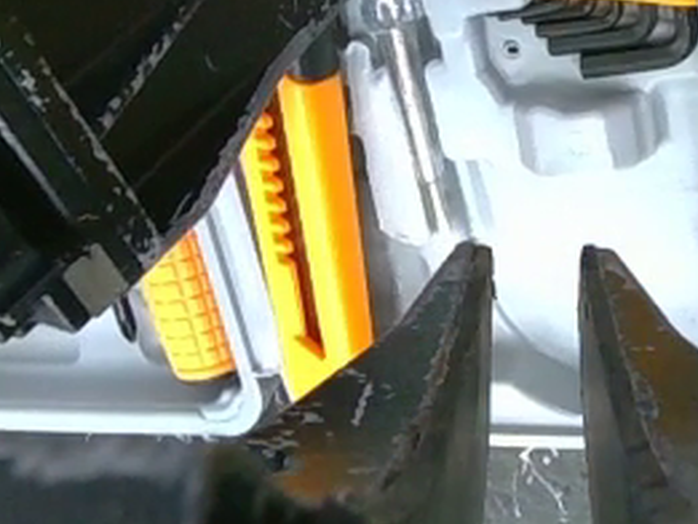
Say the depth of the surface at [290, 116]. (in inches) Format: JSON
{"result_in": 9.2}
What's the z-distance of the surface at [437, 33] from the camera? (in inches) Format: JSON
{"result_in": 8.7}
What is the distance between the camera and the surface at [22, 185]? (in inches) Format: JSON
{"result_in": 6.1}
